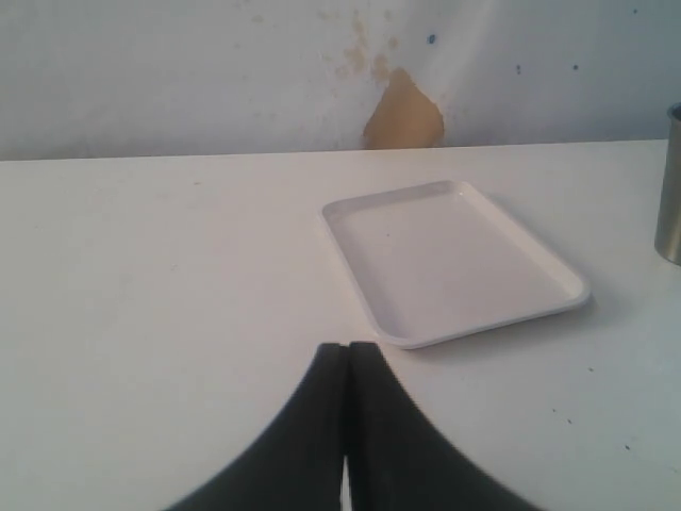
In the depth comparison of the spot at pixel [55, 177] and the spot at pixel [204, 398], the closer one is the spot at pixel [204, 398].
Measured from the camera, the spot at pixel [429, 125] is 735 mm away.
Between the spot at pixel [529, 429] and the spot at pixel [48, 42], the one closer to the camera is the spot at pixel [529, 429].
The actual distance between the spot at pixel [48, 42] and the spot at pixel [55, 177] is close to 172 mm.
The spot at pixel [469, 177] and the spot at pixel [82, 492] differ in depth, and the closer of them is the spot at pixel [82, 492].
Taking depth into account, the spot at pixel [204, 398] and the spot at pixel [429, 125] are 507 mm apart.
